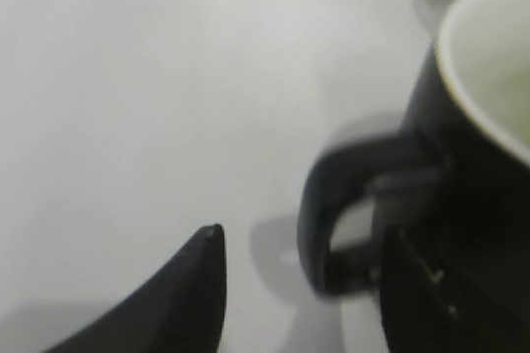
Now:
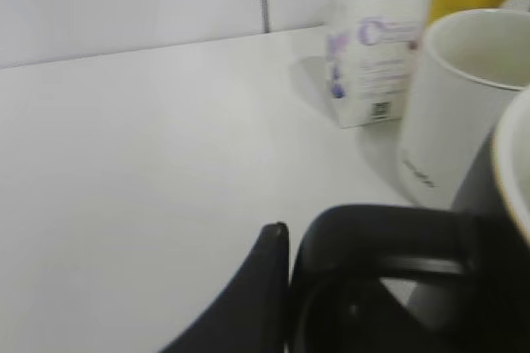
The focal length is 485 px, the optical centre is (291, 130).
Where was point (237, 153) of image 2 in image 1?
[278, 6]
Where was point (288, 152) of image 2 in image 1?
[334, 10]
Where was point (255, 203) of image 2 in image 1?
[294, 55]
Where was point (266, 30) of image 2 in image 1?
out of view
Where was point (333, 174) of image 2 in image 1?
[384, 35]
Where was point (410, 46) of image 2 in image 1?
out of view
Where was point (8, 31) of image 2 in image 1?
out of view
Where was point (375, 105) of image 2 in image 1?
out of view
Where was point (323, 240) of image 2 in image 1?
on the gripper
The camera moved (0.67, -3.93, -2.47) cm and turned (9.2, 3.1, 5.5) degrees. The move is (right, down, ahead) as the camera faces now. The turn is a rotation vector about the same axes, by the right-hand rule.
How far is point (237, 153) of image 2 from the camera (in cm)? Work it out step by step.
In image 1: (278, 6)
Lens distortion: small
Corrected for the turn = (278, 6) rotated by (-9.2, -3.1, -5.5) degrees = (244, 89)
Parallax in y = 89 − 153 = -64 px
Pixels from centre = 89 − 130 = -41 px
Depth = (focal length × move down − pixels from centre × move ahead) ÷ parallax = (485 × (-3.93) − (-41) × (-2.47)) ÷ (-64) = (-1906.05 − 101.27) ÷ (-64) = -2007.32 ÷ (-64) = 31.4 cm
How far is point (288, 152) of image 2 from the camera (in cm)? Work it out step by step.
In image 1: (334, 10)
Lens distortion: small
Corrected for the turn = (334, 10) rotated by (-9.2, -3.1, -5.5) degrees = (299, 88)
Parallax in y = 88 − 152 = -64 px
Pixels from centre = 88 − 130 = -42 px
Depth = (focal length × move down − pixels from centre × move ahead) ÷ parallax = (485 × (-3.93) − (-42) × (-2.47)) ÷ (-64) = (-1906.05 − 103.74) ÷ (-64) = -2009.79 ÷ (-64) = 31.4 cm
